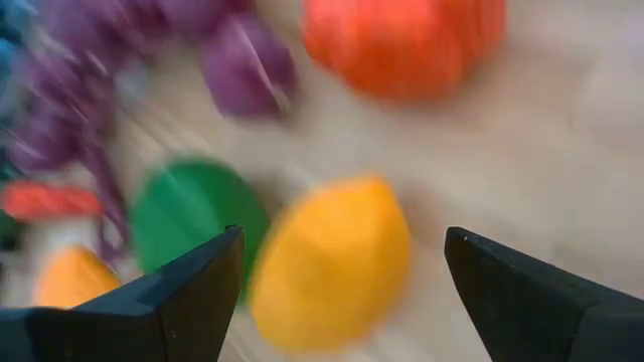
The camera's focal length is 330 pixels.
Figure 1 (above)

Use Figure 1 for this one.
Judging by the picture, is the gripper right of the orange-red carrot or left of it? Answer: Right
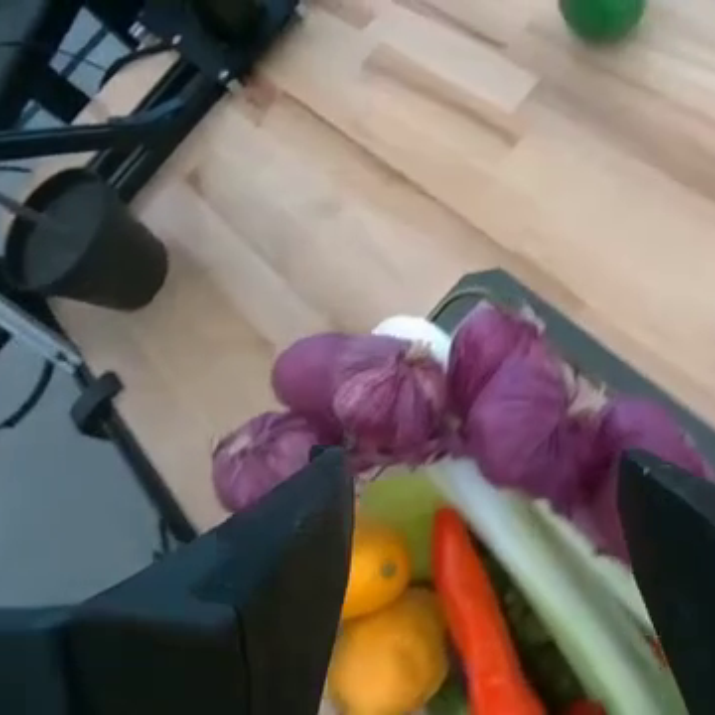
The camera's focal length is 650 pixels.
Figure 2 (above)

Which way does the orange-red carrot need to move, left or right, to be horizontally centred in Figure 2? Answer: Left
